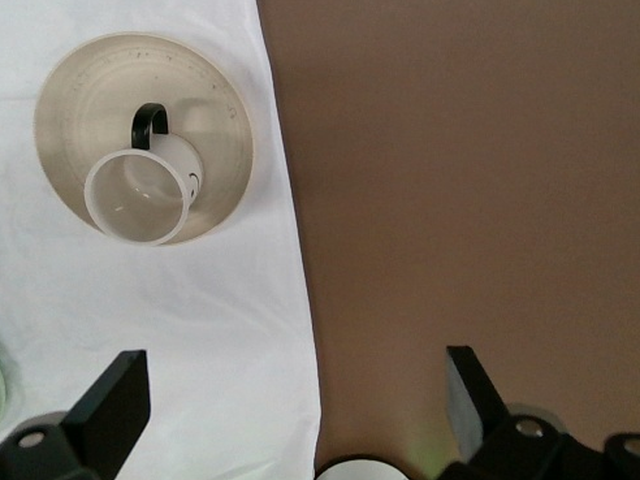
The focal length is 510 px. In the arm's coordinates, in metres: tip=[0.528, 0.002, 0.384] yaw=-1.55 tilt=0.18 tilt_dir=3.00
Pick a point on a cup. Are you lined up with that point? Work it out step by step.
Cup: at (143, 185)
Spot straight below the gripper: (327, 123)
Offset right in the image ≈ -0.201 m
Offset up in the image ≈ -0.066 m
Image right, in the arm's axes = (cos(yaw), sin(yaw)) = (cos(-1.55), sin(-1.55)) = (0.021, -1.000)
Image up, in the arm's axes = (-sin(yaw), cos(yaw)) = (1.000, 0.021)
Move = offset right × image right + offset up × image up = -0.201 × (0.021, -1.000) + (-0.066) × (1.000, 0.021) = (-0.070, 0.200) m
Goal = tip + move = (0.528, 0.002) + (-0.070, 0.200) = (0.458, 0.202) m
Distance to move = √((-0.070)² + 0.200²) = 0.212 m
Lined up (within 0.02 m)? 0.212 ≥ 0.02, so no
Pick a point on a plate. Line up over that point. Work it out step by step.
Plate: at (91, 94)
Spot straight below the gripper: (327, 123)
Offset right in the image ≈ -0.243 m
Offset up in the image ≈ 0.034 m
Image right, in the arm's axes = (cos(yaw), sin(yaw)) = (cos(-1.55), sin(-1.55)) = (0.021, -1.000)
Image up, in the arm's axes = (-sin(yaw), cos(yaw)) = (1.000, 0.021)
Move = offset right × image right + offset up × image up = -0.243 × (0.021, -1.000) + 0.034 × (1.000, 0.021) = (0.029, 0.244) m
Goal = tip + move = (0.528, 0.002) + (0.029, 0.244) = (0.557, 0.246) m
Distance to move = √(0.029² + 0.244²) = 0.246 m
Lined up already (within 0.02 m)? 0.246 ≥ 0.02, so no
